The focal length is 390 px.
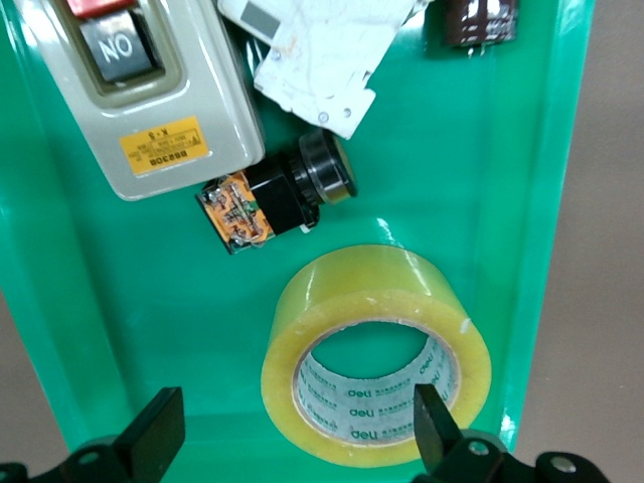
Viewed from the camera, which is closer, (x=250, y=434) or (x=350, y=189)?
(x=350, y=189)

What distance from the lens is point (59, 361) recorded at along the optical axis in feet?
0.671

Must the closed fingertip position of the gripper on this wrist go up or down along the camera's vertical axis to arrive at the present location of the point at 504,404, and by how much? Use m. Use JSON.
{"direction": "down", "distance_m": 0.028}

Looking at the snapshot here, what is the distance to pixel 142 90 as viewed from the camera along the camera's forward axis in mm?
132

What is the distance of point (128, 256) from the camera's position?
210mm

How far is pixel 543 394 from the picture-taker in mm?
257

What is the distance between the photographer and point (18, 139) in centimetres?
17.4

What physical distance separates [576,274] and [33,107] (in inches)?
11.52

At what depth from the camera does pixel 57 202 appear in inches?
7.59

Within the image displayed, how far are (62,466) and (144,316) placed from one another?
13.0cm

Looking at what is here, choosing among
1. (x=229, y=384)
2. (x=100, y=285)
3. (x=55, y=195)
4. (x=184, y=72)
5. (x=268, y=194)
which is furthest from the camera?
(x=229, y=384)

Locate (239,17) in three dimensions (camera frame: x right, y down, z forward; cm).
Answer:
(-3.0, -8.2, 13.9)

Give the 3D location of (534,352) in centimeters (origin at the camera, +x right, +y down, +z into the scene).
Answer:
(13.2, 6.7, 24.4)

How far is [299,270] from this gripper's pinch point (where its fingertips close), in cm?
7.1

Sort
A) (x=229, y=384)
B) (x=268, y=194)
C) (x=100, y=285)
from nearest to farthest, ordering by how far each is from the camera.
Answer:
(x=268, y=194), (x=100, y=285), (x=229, y=384)

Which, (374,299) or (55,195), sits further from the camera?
(55,195)

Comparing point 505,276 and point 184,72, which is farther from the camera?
point 505,276

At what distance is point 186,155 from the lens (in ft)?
0.464

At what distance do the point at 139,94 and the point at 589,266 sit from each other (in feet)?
0.787

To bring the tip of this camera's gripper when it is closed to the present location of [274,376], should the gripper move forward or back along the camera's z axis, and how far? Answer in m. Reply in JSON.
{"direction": "forward", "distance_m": 0.020}

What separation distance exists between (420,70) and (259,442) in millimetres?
246

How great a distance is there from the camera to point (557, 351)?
0.798ft

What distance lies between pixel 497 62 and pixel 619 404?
0.240m

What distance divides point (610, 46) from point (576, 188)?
0.066m

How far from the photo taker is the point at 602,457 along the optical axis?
0.920 ft

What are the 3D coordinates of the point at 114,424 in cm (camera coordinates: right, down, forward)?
(-13.1, 11.1, 24.0)

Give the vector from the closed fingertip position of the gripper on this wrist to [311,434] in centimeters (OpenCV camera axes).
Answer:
(0.3, 3.5, 3.7)
